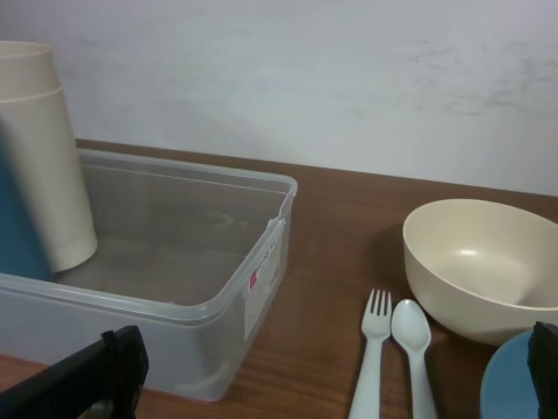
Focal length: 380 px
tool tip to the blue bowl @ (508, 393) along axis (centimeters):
9
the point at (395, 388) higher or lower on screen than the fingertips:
lower
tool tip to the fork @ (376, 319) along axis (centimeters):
19
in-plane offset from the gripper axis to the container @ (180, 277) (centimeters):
15 left, 15 down
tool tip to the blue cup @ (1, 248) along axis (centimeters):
16
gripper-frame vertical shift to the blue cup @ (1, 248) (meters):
0.07 down
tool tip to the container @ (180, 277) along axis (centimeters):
24
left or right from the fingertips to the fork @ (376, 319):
right
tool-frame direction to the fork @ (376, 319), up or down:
down
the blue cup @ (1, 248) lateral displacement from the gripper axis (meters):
0.24 left
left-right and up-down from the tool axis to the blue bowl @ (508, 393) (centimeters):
11 right, 13 down
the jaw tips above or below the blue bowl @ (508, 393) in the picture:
above
